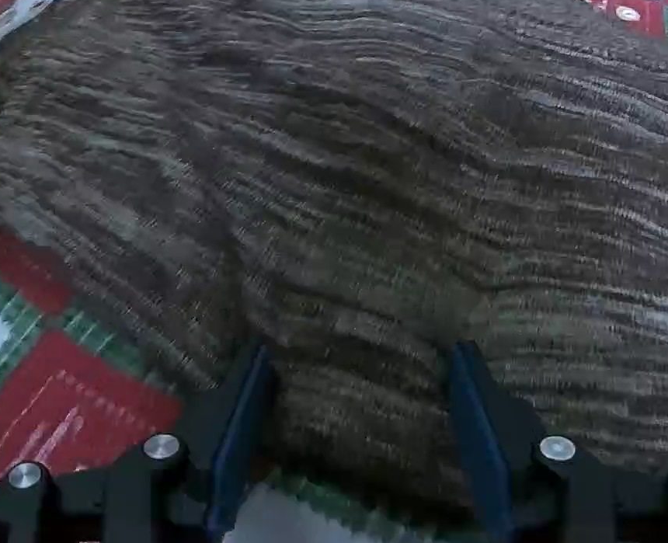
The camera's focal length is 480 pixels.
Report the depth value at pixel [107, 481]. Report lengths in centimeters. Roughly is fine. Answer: about 7 centimetres
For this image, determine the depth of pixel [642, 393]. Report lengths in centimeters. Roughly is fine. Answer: about 10 centimetres
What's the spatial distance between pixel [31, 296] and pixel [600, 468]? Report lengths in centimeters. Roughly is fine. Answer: about 16 centimetres
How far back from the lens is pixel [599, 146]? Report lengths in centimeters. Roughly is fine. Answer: about 15 centimetres
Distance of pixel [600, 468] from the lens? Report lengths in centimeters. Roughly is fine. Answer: about 7 centimetres
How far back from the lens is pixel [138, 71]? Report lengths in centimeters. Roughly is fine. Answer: about 19 centimetres
